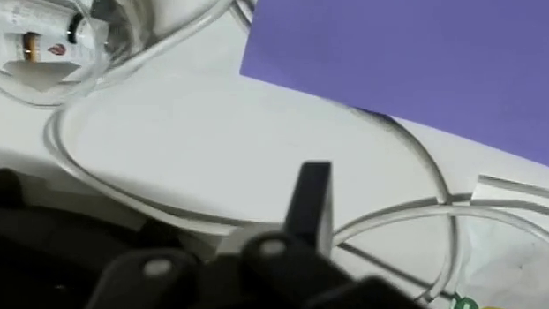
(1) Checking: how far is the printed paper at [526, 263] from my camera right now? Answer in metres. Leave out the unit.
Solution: 0.536
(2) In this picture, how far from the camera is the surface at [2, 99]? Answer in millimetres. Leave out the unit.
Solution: 640
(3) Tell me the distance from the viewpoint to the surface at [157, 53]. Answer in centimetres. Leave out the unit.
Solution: 53.6
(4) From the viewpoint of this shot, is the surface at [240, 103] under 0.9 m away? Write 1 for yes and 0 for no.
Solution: 1
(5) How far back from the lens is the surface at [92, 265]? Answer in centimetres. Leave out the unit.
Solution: 62.1
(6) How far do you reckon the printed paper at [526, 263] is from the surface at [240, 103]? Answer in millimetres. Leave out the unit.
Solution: 279
